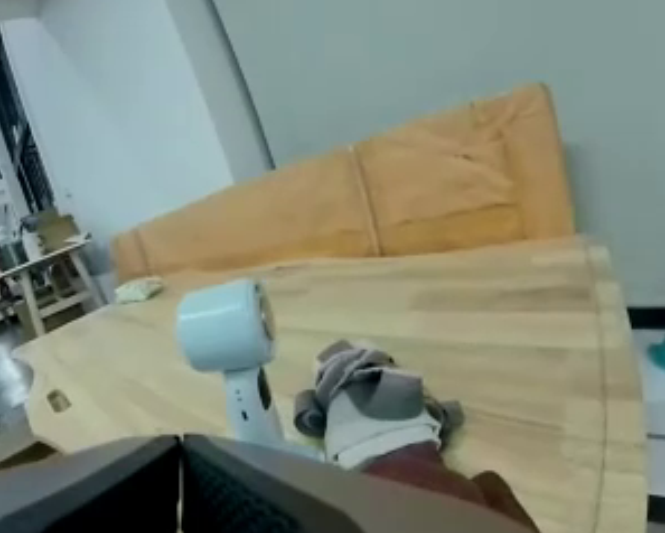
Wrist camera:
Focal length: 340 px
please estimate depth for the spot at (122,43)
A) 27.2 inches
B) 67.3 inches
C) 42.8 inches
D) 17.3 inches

C

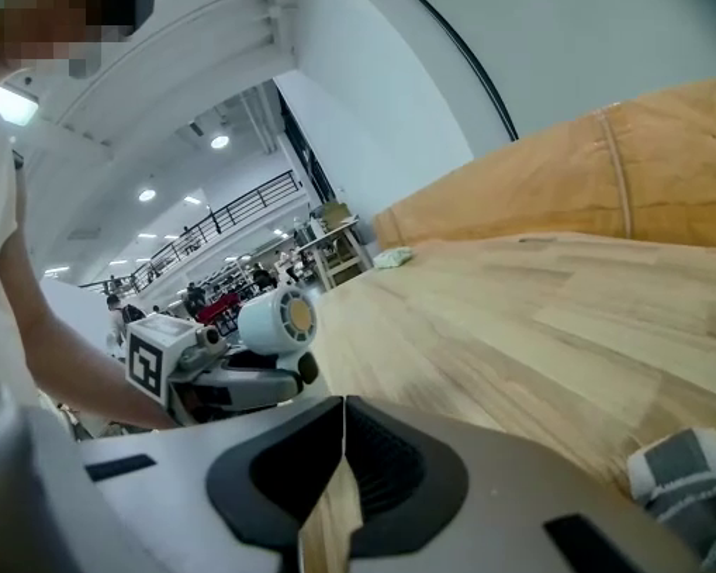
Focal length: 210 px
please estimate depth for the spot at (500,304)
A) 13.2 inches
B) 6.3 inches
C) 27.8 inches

A

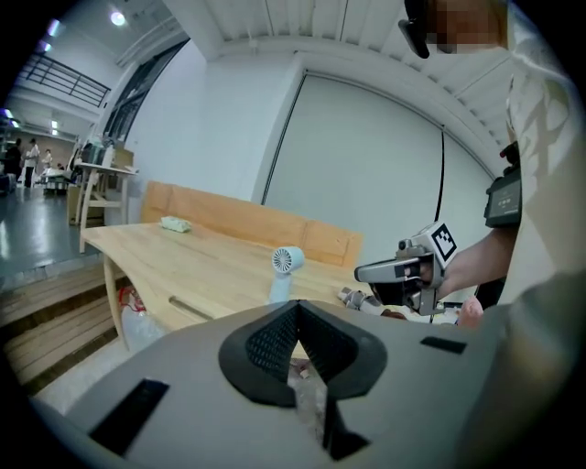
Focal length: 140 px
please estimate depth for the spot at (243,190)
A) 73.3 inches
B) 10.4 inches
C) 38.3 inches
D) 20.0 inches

C

